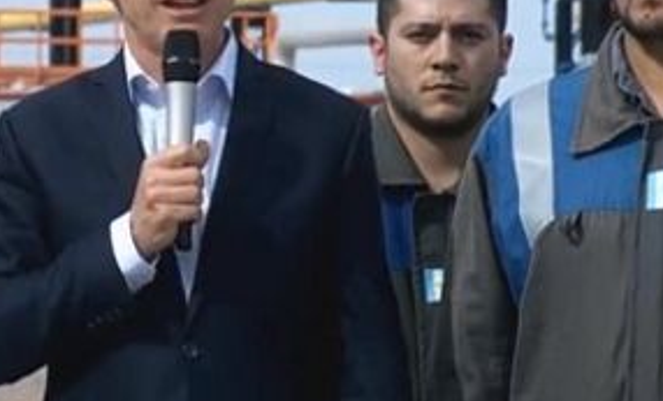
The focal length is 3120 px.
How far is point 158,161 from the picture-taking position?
4.69m

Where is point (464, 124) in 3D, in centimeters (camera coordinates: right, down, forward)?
(27, -15, 626)

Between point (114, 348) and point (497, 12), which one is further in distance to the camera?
point (497, 12)

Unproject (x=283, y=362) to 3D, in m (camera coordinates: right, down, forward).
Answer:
(-0.08, 0.27, 5.13)

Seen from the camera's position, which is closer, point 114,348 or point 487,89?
point 114,348

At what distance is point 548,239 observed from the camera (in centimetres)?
523

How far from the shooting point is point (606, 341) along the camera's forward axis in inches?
202

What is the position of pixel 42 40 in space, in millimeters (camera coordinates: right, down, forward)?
(-2747, -1524, 29615)

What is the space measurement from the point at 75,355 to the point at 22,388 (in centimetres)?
1667

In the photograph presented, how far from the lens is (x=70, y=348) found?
5057mm

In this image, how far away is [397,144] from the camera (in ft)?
20.4

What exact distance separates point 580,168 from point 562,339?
0.95 ft

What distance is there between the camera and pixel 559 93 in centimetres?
540

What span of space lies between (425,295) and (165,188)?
4.45 ft

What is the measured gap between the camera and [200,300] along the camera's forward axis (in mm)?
5064

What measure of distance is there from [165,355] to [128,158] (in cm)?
34

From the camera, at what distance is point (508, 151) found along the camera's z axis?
5369 mm

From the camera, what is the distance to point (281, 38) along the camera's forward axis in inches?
1378

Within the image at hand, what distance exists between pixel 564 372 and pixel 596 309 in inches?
5.0

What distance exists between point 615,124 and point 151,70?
78 centimetres

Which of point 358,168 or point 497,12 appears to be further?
point 497,12
